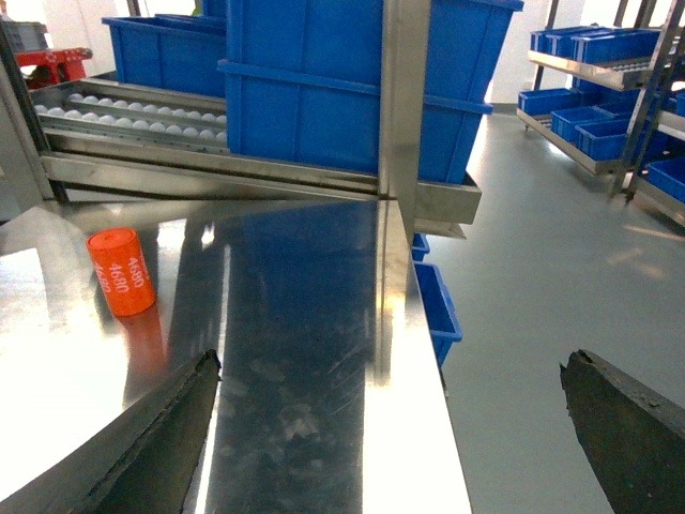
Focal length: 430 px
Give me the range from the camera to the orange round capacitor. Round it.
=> ~42 cm
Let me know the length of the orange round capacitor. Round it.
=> ~9 cm
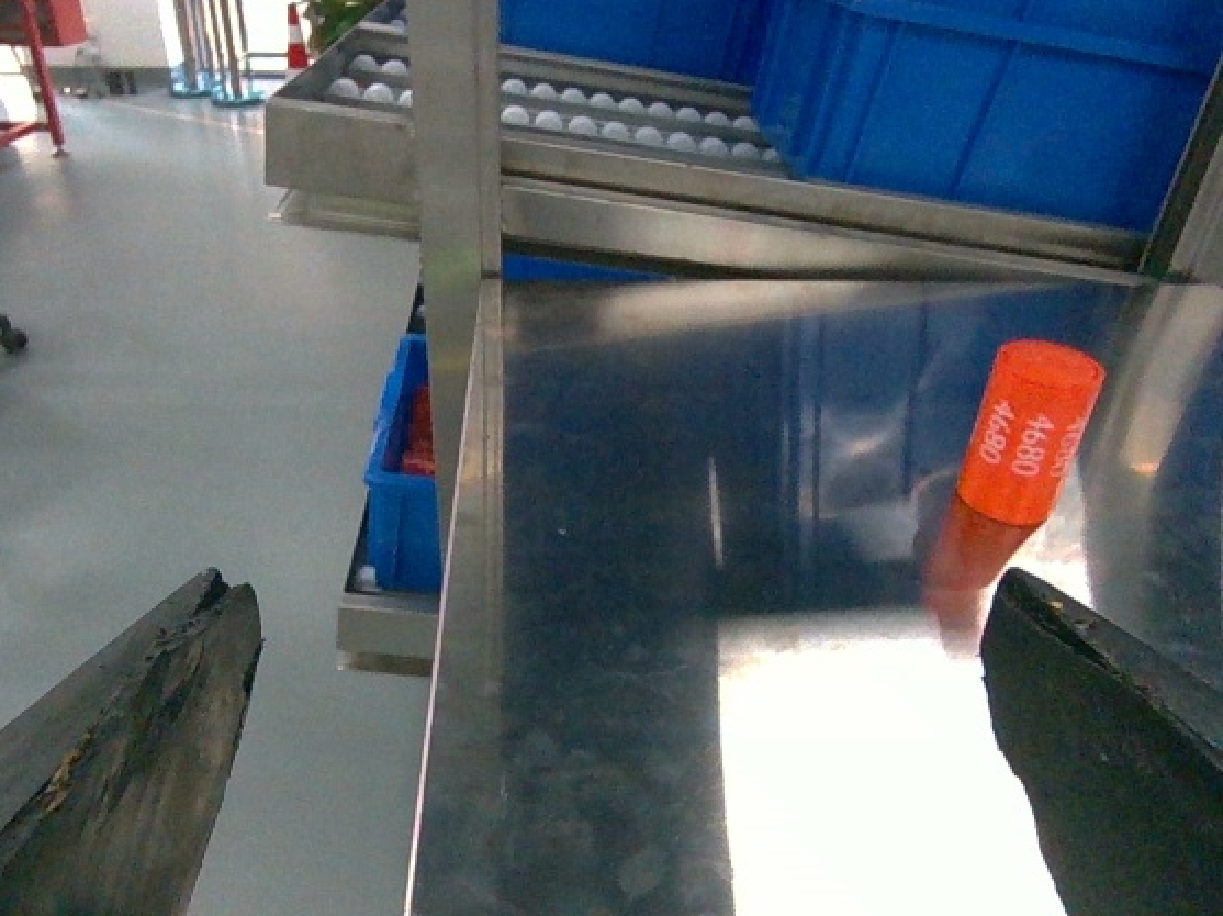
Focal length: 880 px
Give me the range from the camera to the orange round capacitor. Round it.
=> ~41 cm
